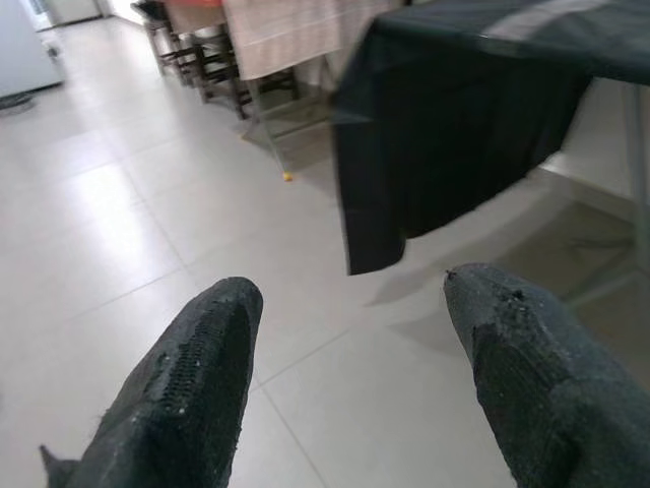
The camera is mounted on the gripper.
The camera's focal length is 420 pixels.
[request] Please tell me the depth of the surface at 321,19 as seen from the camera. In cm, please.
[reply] 124.7
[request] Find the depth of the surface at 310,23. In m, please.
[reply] 1.238
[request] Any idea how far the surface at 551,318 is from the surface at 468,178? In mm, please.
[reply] 887
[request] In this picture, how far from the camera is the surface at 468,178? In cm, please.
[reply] 90.5
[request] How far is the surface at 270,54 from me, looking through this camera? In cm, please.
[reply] 123.6
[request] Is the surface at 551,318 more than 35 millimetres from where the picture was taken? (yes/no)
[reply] yes
